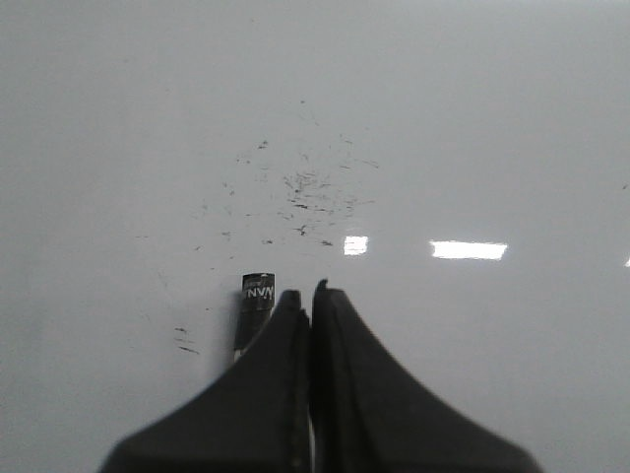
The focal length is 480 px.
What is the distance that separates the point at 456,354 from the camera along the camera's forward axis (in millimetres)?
325

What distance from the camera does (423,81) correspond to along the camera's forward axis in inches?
13.67

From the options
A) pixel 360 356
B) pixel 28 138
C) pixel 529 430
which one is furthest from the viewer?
pixel 28 138

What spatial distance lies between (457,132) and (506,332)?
14.1cm

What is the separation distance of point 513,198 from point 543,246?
0.038 metres

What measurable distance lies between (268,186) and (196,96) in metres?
0.084

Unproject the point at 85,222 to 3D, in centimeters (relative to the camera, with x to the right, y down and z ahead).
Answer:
(-16.2, 0.5, 34.1)

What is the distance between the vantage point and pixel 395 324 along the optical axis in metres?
0.328

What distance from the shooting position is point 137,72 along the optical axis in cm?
35.2

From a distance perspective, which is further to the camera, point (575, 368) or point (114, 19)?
point (114, 19)

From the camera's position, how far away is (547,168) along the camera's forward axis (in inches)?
13.36

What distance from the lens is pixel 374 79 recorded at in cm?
34.8

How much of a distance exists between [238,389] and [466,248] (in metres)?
0.282

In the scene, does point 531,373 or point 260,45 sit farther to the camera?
point 260,45

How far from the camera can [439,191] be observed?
33.8 cm

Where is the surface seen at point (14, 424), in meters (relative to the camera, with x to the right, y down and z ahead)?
(-0.203, 0.141, 0.327)

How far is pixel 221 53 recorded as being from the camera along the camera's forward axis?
0.352 m
